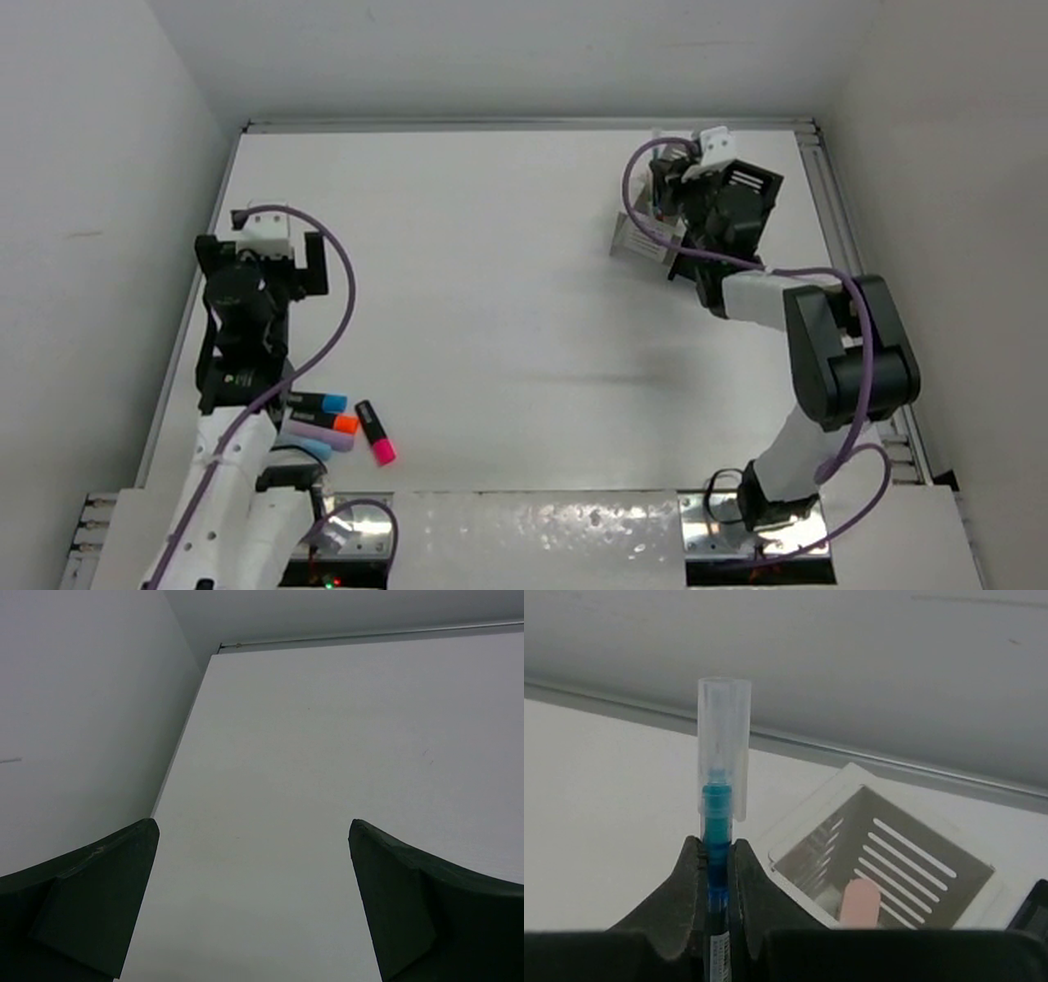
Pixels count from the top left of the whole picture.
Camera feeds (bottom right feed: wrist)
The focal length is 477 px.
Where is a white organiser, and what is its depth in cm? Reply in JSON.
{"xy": [807, 834], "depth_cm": 23.2}
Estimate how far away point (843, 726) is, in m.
0.493
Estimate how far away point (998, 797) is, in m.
0.441
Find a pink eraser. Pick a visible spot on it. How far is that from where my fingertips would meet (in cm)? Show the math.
Where the fingertips would meet: at (719, 853), depth ≈ 14.9 cm
Pink eraser: at (860, 902), depth ≈ 27.6 cm
Forward = object depth − fingertip depth = 27.6 − 14.9 = 12.7 cm
Right of the fingertips ≈ 8.0 cm
Down from the fingertips ≈ 4.9 cm
Total distance = √(forward² + right² + down²) = √(12.7² + 8.0² + 4.9²) = 15.8 cm
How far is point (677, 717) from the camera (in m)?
0.522
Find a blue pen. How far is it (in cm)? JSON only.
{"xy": [717, 806], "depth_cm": 13.9}
